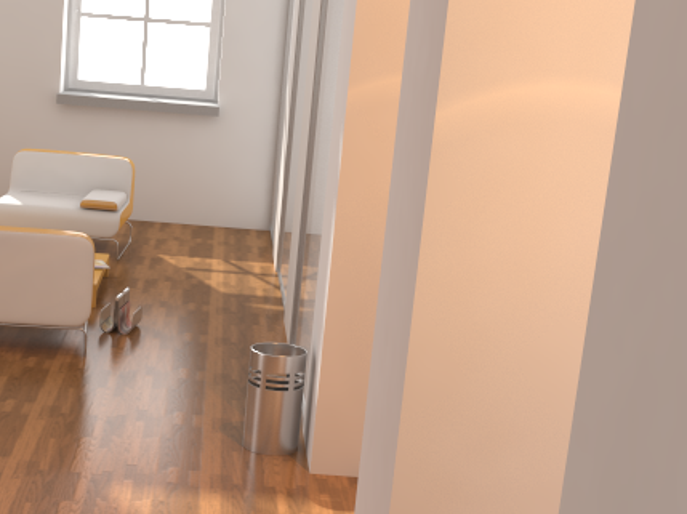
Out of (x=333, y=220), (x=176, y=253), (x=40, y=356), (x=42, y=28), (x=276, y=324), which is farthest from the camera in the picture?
(x=42, y=28)

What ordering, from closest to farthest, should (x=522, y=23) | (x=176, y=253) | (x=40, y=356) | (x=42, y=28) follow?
(x=522, y=23) < (x=40, y=356) < (x=176, y=253) < (x=42, y=28)

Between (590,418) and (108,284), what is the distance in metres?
7.72

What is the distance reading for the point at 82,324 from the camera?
742 cm

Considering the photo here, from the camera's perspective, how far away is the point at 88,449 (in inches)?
236

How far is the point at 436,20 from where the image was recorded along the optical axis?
3.50 m

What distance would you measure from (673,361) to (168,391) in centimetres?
560

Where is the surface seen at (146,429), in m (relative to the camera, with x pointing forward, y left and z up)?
(6.35, 0.89, -0.78)

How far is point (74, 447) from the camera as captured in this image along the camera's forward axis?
19.7ft

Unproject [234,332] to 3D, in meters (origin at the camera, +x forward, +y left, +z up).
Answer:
(8.35, 0.64, -0.44)

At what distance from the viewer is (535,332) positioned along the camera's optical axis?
11.5 feet

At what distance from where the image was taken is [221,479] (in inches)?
228

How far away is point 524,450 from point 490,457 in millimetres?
85

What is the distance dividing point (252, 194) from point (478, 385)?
8593mm

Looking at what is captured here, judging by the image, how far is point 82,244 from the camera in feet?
24.1

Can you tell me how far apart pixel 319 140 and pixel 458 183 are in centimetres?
391

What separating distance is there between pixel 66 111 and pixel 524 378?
28.8 feet

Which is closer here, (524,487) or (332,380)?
(524,487)

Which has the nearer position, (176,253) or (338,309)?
(338,309)

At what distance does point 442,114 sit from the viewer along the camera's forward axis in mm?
3384

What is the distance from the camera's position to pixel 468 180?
342 cm

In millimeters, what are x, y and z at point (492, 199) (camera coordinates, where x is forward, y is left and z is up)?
(3431, -351, 134)
